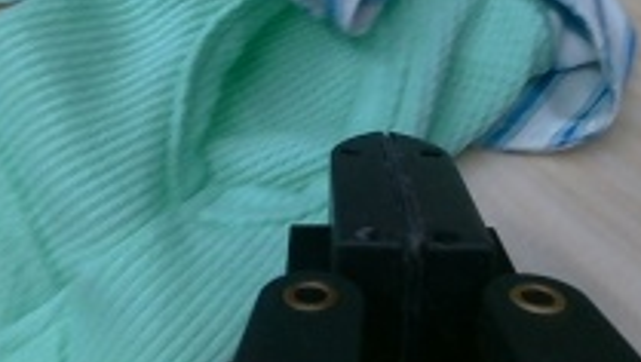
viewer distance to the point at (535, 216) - 0.14 meters
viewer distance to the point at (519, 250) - 0.14 meters
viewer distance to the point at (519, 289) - 0.07 meters
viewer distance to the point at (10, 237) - 0.12 meters
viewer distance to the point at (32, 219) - 0.12 meters
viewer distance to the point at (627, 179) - 0.15 meters
